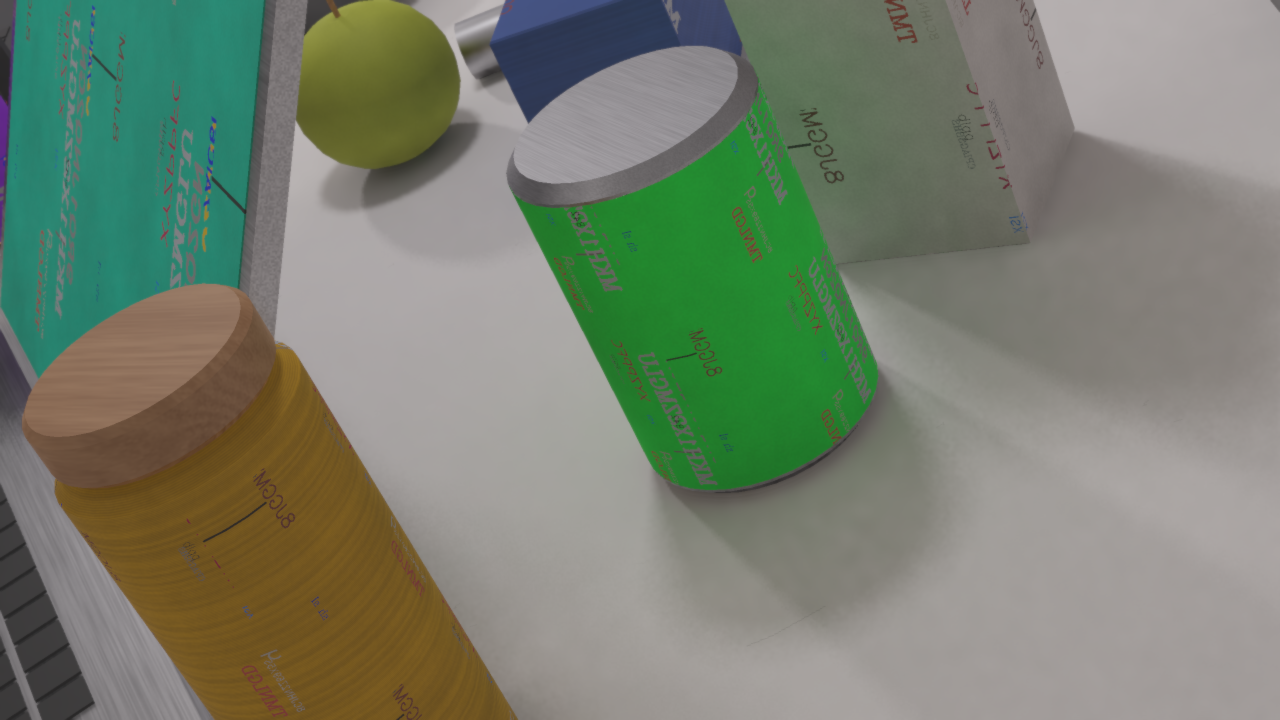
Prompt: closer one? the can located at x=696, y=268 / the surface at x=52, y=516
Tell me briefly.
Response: I'd say the can located at x=696, y=268.

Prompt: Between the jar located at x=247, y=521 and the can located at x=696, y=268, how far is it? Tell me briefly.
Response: About 14.7 cm apart.

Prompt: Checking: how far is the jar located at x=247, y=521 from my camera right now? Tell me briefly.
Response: The camera is 43.8 cm from the jar located at x=247, y=521.

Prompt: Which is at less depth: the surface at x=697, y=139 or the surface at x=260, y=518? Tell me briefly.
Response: Pretty sure it's the surface at x=260, y=518.

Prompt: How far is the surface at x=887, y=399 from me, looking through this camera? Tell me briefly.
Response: About 58.2 cm from the camera.

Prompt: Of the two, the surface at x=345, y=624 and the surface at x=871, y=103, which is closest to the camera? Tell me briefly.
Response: The surface at x=345, y=624 sits closer.

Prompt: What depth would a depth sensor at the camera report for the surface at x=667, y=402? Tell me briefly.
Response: Depth: 55.5 cm.

